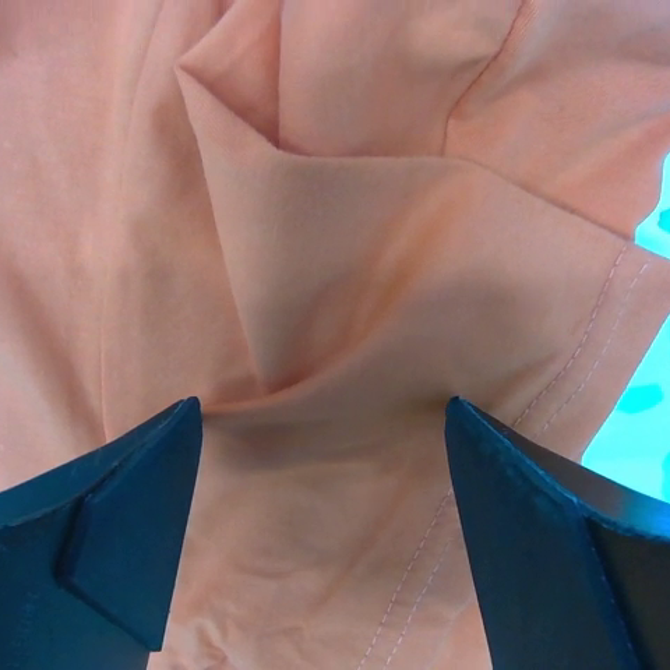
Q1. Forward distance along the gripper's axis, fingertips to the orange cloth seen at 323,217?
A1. approximately 1.0 inches

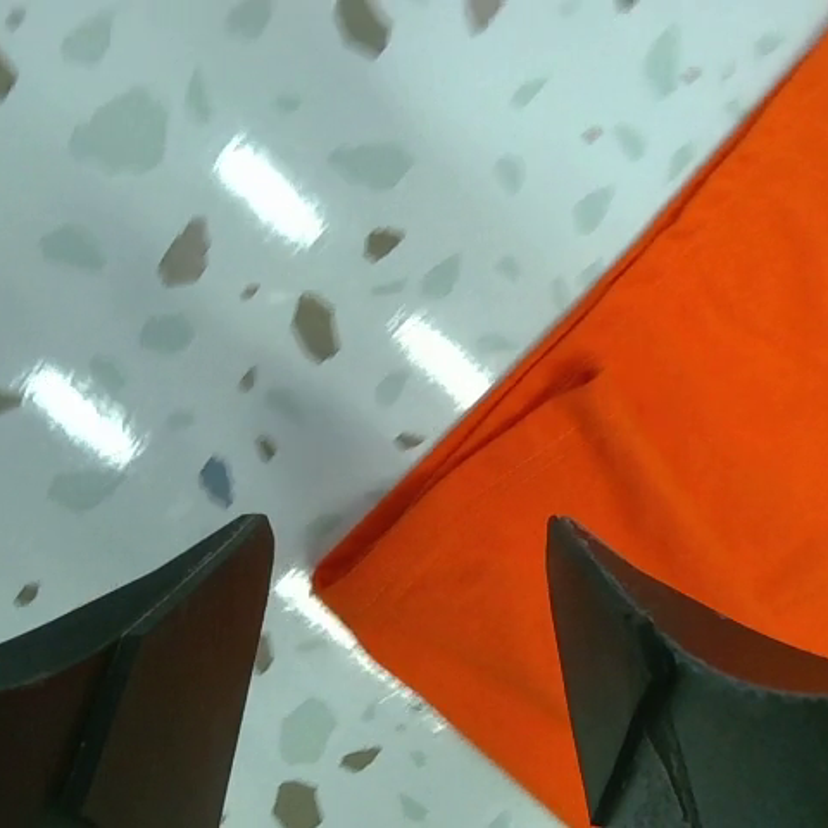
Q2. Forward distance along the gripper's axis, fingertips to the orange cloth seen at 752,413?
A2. approximately 3.2 inches

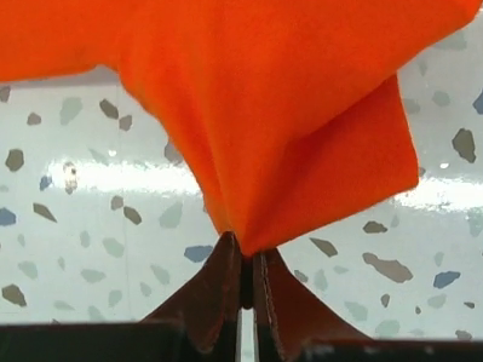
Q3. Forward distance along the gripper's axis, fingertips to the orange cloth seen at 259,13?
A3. approximately 4.1 inches

